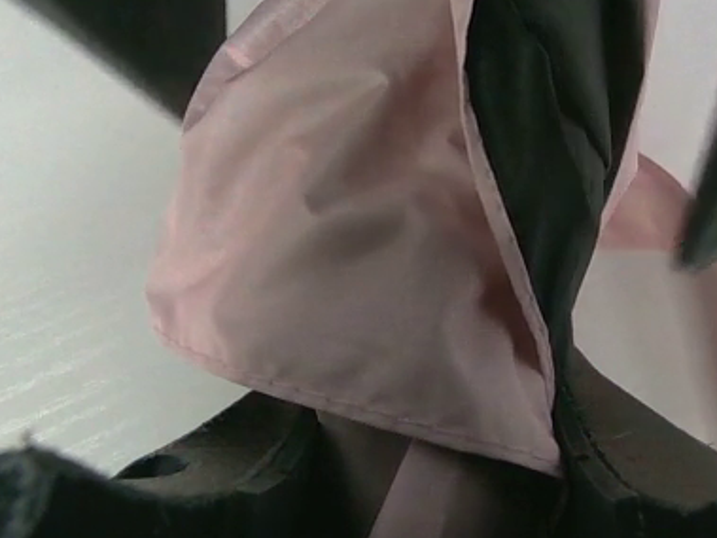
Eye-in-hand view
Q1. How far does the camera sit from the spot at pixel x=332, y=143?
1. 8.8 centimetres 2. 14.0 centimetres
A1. 1. 8.8 centimetres

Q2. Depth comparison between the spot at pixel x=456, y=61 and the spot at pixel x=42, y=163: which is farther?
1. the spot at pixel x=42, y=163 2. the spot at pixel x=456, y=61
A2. 1. the spot at pixel x=42, y=163

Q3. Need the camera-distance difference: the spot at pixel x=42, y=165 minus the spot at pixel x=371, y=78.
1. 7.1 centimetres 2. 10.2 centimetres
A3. 1. 7.1 centimetres

